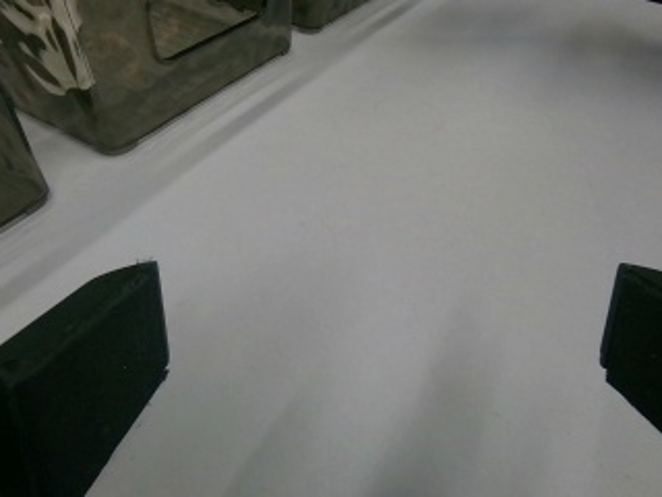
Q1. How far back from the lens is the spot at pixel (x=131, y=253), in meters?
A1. 0.173

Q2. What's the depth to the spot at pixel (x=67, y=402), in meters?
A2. 0.063

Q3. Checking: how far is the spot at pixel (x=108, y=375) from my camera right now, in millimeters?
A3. 71

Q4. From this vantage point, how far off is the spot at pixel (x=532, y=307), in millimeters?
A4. 171

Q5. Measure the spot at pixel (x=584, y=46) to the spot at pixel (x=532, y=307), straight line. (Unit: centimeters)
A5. 27.9

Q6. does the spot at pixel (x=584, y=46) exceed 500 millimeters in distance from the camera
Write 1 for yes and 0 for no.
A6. 0

